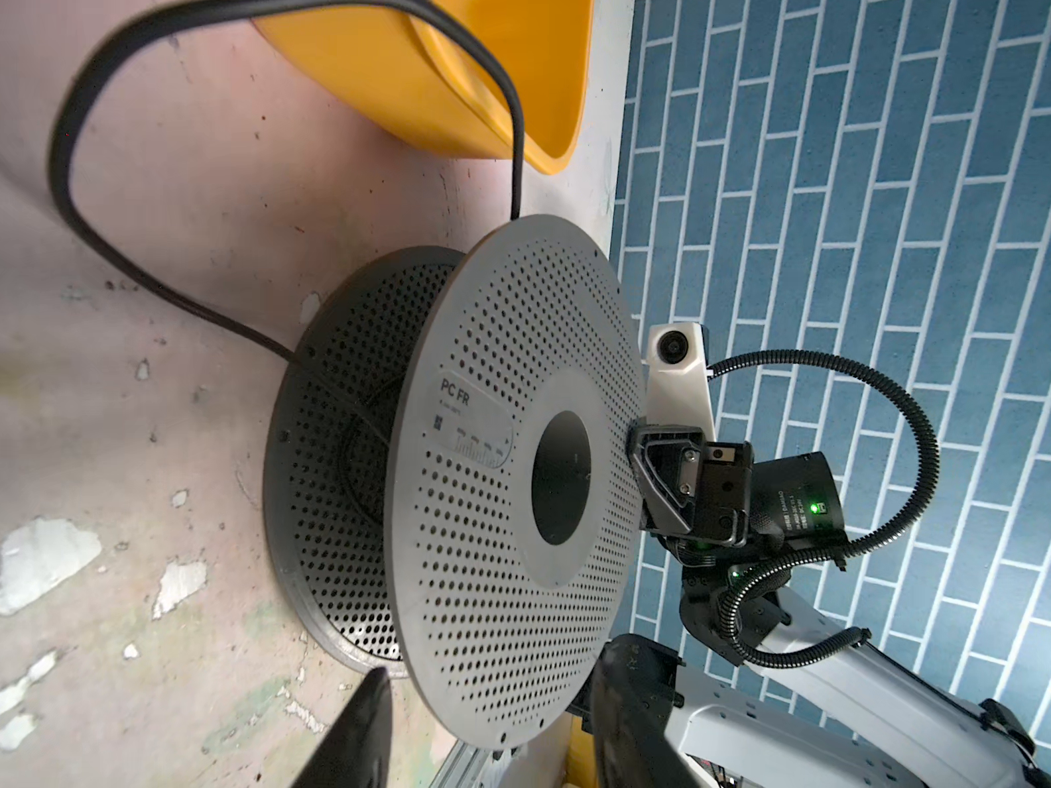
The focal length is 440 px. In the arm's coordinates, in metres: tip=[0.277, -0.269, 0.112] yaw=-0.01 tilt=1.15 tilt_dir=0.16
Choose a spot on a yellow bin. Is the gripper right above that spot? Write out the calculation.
Yellow bin: at (376, 54)
Where the gripper would land: (170, 564)
Gap right in the picture ~ 0.051 m
Gap up in the picture ~ 0.129 m
Picture right, in the arm's axes = (cos(yaw), sin(yaw)) = (cos(-0.01), sin(-0.01)) = (1.000, -0.010)
Picture up, in the arm's axes = (-sin(yaw), cos(yaw)) = (0.010, 1.000)
Move = gap right * picture right + gap up * picture up = 0.051 * (1.000, -0.010) + 0.129 * (0.010, 1.000) = (0.052, 0.128) m
New position = tip + move = (0.277, -0.269) + (0.052, 0.128) = (0.329, -0.141) m
Length of the move = sqrt(0.052**2 + 0.128**2) = 0.138 m
Lined up (within 0.02 m)? 0.138 >= 0.02, so no
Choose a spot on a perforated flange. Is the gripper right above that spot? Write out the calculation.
Perforated flange: at (513, 494)
Where the gripper would land: (170, 564)
Gap right in the picture ~ 0.079 m
Gap up in the picture ~ 0.002 m
Picture right, in the arm's axes = (cos(yaw), sin(yaw)) = (cos(-0.01), sin(-0.01)) = (1.000, -0.010)
Picture up, in the arm's axes = (-sin(yaw), cos(yaw)) = (0.010, 1.000)
Move = gap right * picture right + gap up * picture up = 0.079 * (1.000, -0.010) + 0.002 * (0.010, 1.000) = (0.079, 0.001) m
New position = tip + move = (0.277, -0.269) + (0.079, 0.001) = (0.356, -0.268) m
Length of the move = sqrt(0.079**2 + 0.001**2) = 0.079 m
Lined up (within 0.02 m)? 0.079 >= 0.02, so no
